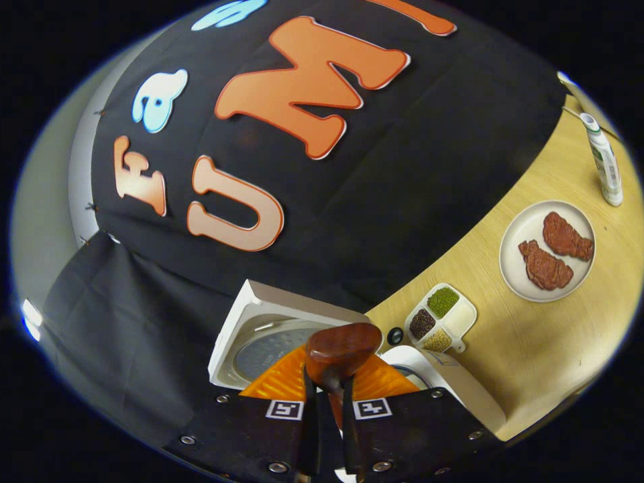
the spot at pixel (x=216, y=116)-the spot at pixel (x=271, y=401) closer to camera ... spot at pixel (x=271, y=401)
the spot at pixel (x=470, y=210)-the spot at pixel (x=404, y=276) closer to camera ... spot at pixel (x=470, y=210)
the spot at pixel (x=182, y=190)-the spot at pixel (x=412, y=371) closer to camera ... spot at pixel (x=412, y=371)
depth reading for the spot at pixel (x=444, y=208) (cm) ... 50.8
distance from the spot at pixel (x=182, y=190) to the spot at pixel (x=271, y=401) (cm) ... 58.8
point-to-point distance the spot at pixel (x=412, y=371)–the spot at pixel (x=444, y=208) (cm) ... 46.6
